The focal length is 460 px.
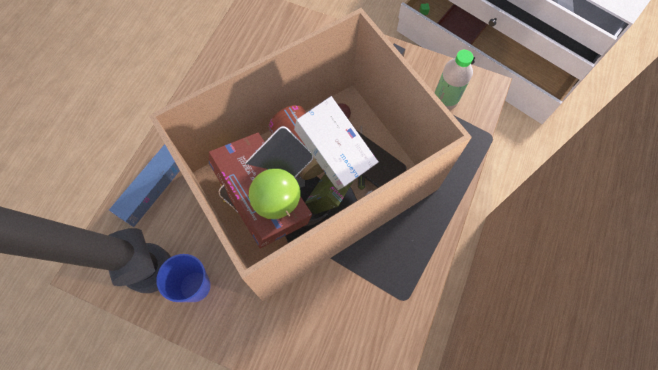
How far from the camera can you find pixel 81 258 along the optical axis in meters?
0.615

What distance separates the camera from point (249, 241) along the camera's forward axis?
2.816 ft

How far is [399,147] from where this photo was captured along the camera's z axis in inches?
36.85

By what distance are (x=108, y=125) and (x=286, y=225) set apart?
1.406 m

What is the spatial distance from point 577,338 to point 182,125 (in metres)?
0.722

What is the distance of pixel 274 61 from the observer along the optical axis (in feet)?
2.508

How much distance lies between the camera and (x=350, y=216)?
0.676 meters

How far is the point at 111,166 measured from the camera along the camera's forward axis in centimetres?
176.1

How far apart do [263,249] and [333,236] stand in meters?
0.189

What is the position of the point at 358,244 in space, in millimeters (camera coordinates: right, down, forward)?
(56, 111, 862)

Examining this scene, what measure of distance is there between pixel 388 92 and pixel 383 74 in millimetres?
37

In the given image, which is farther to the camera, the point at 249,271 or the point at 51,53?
the point at 51,53

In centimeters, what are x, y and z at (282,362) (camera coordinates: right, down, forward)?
(-8.0, 30.4, 78.3)

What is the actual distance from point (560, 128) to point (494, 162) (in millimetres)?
326

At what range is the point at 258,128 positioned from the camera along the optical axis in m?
0.917

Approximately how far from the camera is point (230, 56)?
1019 mm

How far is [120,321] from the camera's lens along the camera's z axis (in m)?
1.547

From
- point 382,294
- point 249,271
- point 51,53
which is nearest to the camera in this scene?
point 249,271

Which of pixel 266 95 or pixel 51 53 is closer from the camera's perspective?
pixel 266 95

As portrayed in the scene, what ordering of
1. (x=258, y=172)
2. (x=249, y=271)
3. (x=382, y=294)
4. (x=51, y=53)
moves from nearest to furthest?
(x=249, y=271) < (x=258, y=172) < (x=382, y=294) < (x=51, y=53)

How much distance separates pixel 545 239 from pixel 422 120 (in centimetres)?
45.6

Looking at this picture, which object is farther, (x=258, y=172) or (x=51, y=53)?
(x=51, y=53)

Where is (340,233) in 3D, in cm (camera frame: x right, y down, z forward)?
(1.8, 7.8, 73.3)
